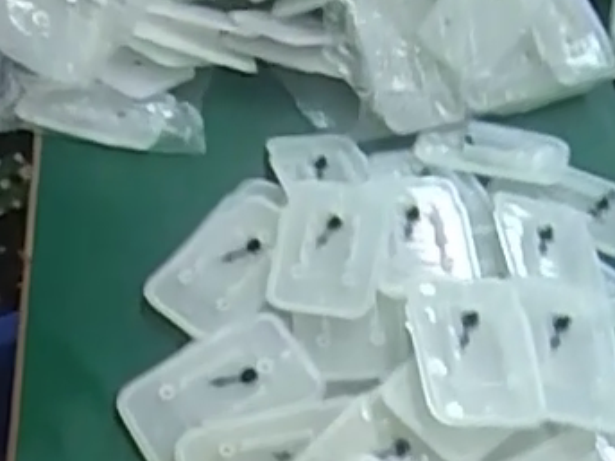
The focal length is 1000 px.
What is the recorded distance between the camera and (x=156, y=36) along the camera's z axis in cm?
47.5

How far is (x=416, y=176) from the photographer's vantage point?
44.1 cm

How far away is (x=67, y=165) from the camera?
1.477 ft

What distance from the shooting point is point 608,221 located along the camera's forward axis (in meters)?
0.45

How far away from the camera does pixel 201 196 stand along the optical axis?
437 mm

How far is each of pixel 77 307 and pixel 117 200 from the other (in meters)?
0.06

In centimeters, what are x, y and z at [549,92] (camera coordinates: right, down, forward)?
(11.7, -6.6, 48.2)

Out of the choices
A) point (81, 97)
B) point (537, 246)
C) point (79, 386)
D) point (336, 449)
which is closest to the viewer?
point (336, 449)

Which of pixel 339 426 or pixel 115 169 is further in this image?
pixel 115 169

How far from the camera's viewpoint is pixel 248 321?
15.10 inches

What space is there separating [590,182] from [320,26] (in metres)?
0.15

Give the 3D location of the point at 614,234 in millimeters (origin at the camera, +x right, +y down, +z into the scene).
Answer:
(135, 2, 442)

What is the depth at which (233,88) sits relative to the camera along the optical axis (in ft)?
1.57

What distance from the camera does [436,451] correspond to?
1.120 feet

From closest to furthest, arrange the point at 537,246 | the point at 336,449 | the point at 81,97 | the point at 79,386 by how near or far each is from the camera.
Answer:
1. the point at 336,449
2. the point at 79,386
3. the point at 537,246
4. the point at 81,97

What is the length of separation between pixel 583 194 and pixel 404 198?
8.7 cm

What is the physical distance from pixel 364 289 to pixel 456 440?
7.4 centimetres

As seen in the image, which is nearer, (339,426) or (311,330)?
(339,426)

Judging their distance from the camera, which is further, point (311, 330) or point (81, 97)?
point (81, 97)

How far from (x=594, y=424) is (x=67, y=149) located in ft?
0.84

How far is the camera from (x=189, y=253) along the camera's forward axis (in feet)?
1.33

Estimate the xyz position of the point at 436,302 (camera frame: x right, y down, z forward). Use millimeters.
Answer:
(48, 27, 372)

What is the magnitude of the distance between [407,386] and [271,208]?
0.334 ft
